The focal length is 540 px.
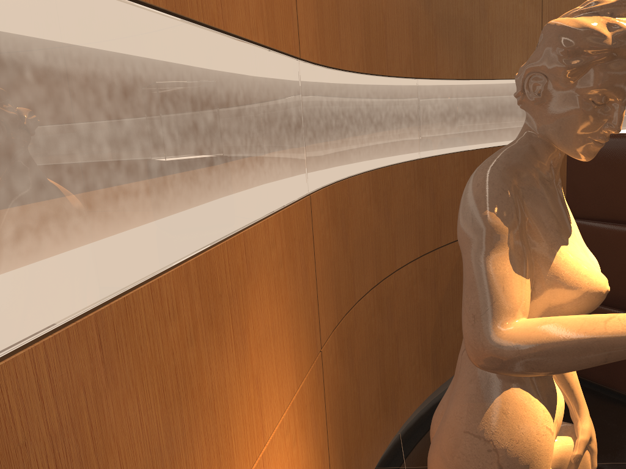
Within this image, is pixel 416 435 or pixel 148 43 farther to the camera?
pixel 416 435

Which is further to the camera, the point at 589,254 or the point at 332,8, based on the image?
the point at 332,8

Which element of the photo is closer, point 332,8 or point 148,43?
point 148,43

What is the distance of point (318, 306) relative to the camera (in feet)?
5.76

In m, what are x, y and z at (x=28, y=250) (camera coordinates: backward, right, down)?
(-0.59, -0.31, 0.02)

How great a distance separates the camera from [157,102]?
33.2 inches

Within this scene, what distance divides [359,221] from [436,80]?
44.1 inches

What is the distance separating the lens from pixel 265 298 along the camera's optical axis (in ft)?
4.19

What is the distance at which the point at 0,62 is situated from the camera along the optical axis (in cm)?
55

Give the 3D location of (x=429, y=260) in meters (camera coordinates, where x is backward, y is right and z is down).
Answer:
(-2.96, 0.64, 0.14)

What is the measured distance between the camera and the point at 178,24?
91cm

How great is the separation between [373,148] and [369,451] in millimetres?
1339

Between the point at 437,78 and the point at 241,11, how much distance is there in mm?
1932

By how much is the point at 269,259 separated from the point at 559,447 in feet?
2.65

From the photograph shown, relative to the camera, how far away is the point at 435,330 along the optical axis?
3.08 m

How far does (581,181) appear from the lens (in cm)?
309

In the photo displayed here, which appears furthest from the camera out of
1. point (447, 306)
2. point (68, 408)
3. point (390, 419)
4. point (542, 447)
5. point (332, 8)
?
point (447, 306)

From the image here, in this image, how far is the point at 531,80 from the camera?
0.96 metres

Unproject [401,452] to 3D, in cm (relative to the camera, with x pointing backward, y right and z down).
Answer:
(-276, 45, 111)

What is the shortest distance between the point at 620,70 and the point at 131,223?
0.80 m

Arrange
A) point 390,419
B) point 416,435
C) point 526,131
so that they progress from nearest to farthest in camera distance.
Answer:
point 526,131, point 390,419, point 416,435

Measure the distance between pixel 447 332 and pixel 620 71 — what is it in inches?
98.3

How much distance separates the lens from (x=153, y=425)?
81 cm
